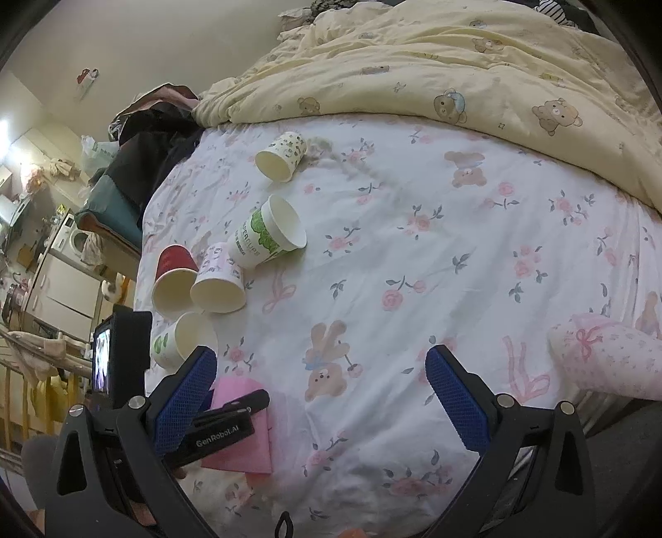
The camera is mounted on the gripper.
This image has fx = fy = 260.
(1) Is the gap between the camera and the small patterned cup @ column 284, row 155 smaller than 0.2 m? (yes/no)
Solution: No.
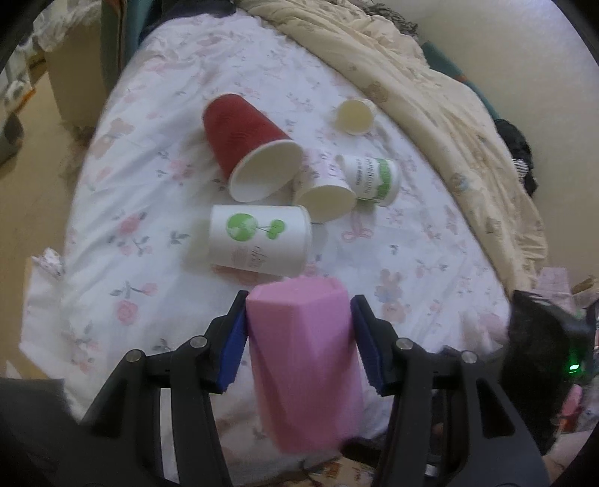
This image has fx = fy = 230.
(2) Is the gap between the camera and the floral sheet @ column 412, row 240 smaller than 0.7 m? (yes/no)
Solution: Yes.
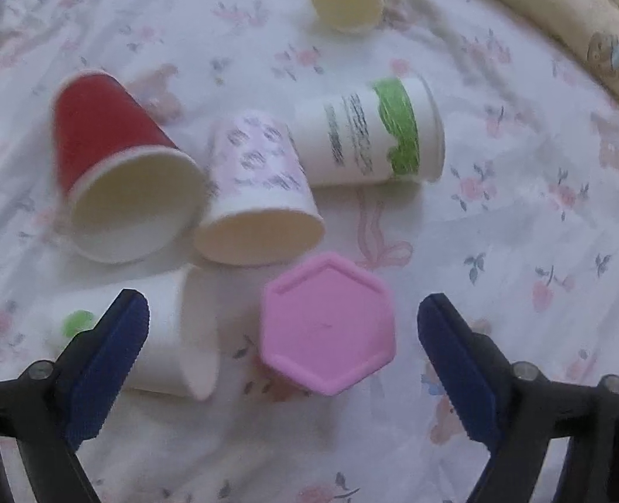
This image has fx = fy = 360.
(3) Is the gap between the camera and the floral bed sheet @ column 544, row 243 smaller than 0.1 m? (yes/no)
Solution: No.
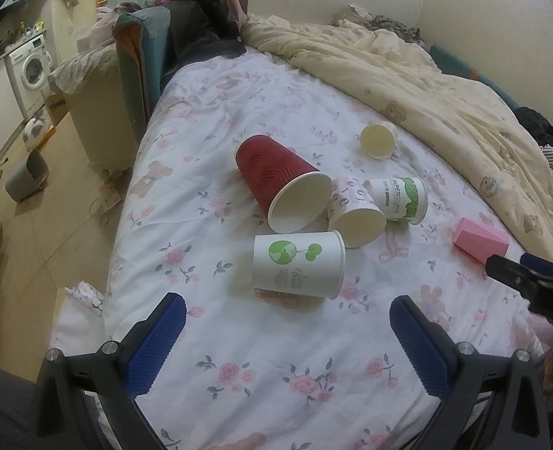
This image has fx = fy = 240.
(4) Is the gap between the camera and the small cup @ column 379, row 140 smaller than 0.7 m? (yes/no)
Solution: Yes.
